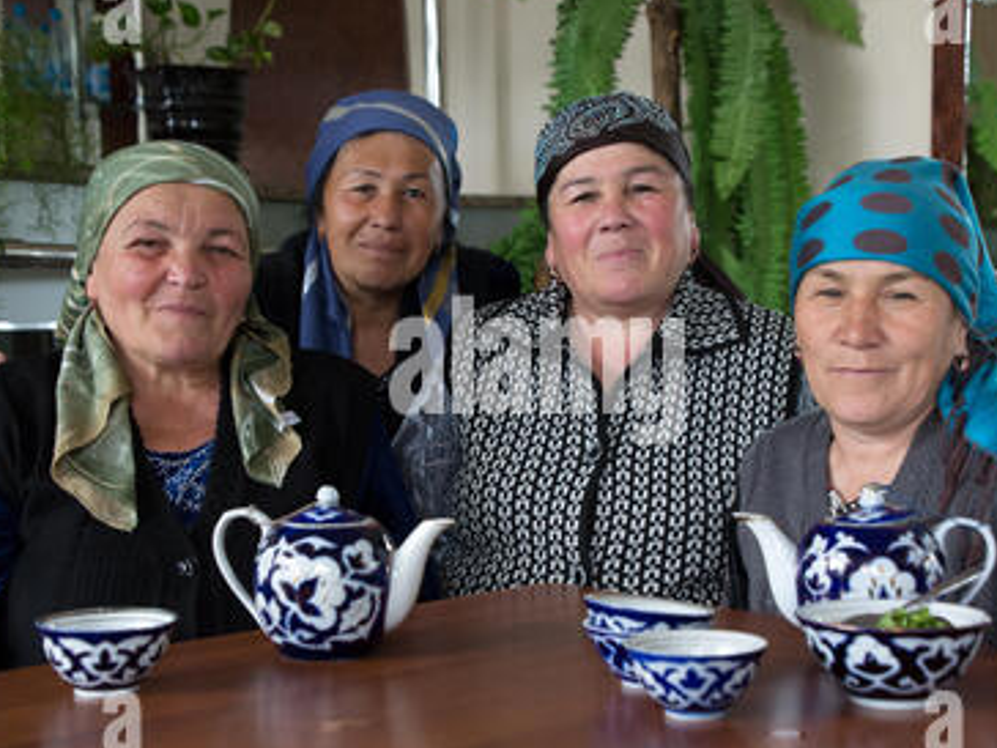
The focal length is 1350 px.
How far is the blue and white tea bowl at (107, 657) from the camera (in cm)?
131.0
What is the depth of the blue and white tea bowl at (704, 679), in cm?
116.4
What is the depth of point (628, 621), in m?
1.345
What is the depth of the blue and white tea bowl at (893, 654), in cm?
119.3
